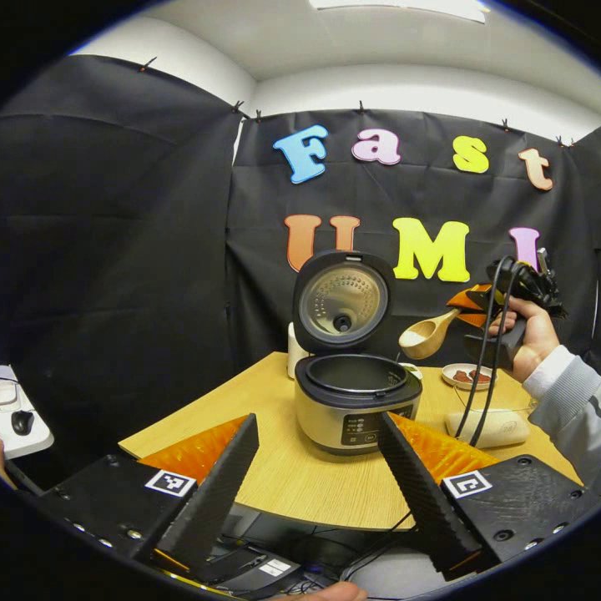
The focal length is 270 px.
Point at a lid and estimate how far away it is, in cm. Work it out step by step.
Pixel: (343, 278)
Edges: (293, 301), (389, 301)
Size in the image = 389 - 293 = 96 px
Physical size ~ 19.9 cm
Distance = focal length * physical size / size in the image = 270 * 19.9 / 96 = 56.0 cm
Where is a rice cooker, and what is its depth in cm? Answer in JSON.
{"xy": [343, 324], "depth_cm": 55.9}
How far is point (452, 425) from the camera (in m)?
0.48
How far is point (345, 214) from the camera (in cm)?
108.1
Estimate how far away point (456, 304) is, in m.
0.35
